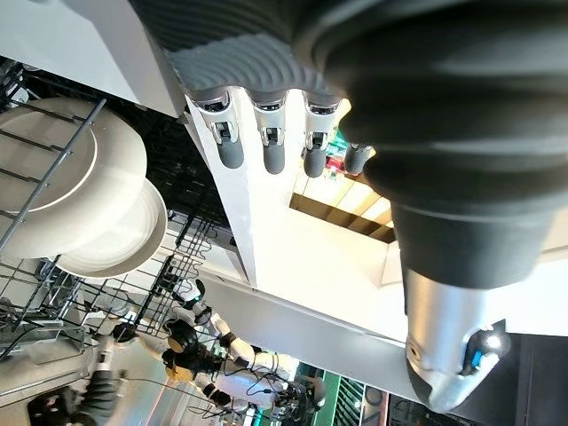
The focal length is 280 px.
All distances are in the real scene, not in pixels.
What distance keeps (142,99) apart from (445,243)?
283 mm

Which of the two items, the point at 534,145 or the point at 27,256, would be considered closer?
the point at 534,145

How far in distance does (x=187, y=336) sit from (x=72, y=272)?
0.719 m

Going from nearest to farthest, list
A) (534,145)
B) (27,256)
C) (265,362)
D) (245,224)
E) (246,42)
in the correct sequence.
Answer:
(534,145) < (246,42) < (27,256) < (245,224) < (265,362)

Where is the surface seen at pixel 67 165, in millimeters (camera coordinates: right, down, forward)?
(-249, -72, 310)

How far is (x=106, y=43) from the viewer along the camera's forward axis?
0.203 m

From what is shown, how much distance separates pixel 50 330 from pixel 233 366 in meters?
0.675

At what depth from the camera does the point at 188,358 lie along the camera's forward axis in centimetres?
114.4

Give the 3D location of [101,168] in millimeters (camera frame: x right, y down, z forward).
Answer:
(-213, -69, 314)

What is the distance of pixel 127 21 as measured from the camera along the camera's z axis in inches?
6.99

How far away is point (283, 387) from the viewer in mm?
1127

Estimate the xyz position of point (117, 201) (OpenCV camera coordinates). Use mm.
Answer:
(-194, -31, 312)

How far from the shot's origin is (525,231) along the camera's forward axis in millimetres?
63

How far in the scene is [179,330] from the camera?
3.670 ft

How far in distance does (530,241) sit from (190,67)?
102mm

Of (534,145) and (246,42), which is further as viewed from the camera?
(246,42)

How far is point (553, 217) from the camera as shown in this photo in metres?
0.060

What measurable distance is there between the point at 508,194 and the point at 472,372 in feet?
0.290

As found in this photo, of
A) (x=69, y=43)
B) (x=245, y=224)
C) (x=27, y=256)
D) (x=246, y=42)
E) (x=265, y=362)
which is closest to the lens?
(x=246, y=42)

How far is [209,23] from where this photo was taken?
0.222 feet

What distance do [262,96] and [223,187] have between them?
0.757 feet

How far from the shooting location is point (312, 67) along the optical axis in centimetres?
6.7

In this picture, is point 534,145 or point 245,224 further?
point 245,224
